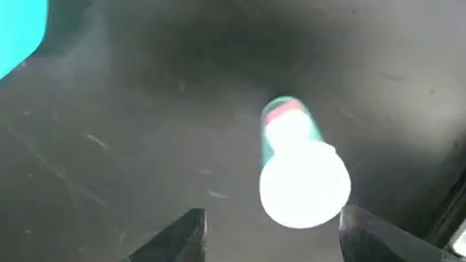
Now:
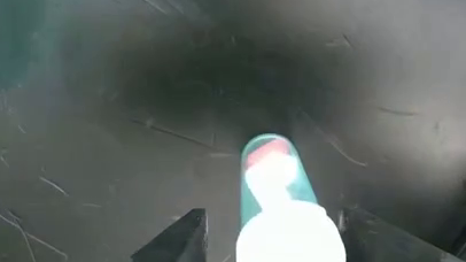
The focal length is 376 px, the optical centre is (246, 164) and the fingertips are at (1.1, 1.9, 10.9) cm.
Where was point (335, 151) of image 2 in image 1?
[342, 112]
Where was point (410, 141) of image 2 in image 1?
[408, 105]
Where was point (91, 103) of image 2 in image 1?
[132, 70]
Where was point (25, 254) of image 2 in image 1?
[71, 203]
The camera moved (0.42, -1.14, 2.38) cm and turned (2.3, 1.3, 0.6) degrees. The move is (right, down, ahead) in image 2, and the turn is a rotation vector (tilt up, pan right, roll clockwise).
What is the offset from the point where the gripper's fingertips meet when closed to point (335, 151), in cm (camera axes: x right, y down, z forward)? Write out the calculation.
Same point in image 1: (342, 112)
Lens distortion: small
Corrected for the turn = (342, 112) rotated by (-2.3, -1.3, -0.6) degrees = (332, 127)
Shift in y = 127 - 151 = -24 px
Pixels from centre = 127 - 164 = -37 px
Depth = (focal length * move down - pixels from centre * move ahead) / shift = (376 * (-1.14) - (-37) * 2.38) / (-24) = (-428.64 - (-88.06)) / (-24) = -340.58 / (-24) = 14.2 cm
Right of the camera = (x - centre x) * depth / focal length = (335 - 246) * 14.2 / 376 = 3.4 cm
Down from the camera = (y - centre y) * depth / focal length = (151 - 164) * 14.2 / 376 = -0.5 cm
Offset = (right, down, depth) - fingertips = (3.4, -0.5, 14.2) - (1.1, 1.9, 10.9) = (2.3, -2.4, 3.3) cm
Between the fingers? no
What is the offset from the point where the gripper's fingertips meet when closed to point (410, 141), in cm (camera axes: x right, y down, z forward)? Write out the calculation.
Same point in image 1: (408, 105)
Lens distortion: small
Corrected for the turn = (408, 105) rotated by (-2.3, -1.3, -0.6) degrees = (397, 119)
Shift in y = 119 - 141 = -22 px
Pixels from centre = 119 - 164 = -45 px
Depth = (focal length * move down - pixels from centre * move ahead) / shift = (376 * (-1.14) - (-45) * 2.38) / (-22) = (-428.64 - (-107.1)) / (-22) = -321.54 / (-22) = 14.6 cm
Right of the camera = (x - centre x) * depth / focal length = (410 - 246) * 14.6 / 376 = 6.4 cm
Down from the camera = (y - centre y) * depth / focal length = (141 - 164) * 14.6 / 376 = -0.9 cm
Offset = (right, down, depth) - fingertips = (6.4, -0.9, 14.6) - (1.1, 1.9, 10.9) = (5.3, -2.8, 3.7) cm
Between the fingers? no
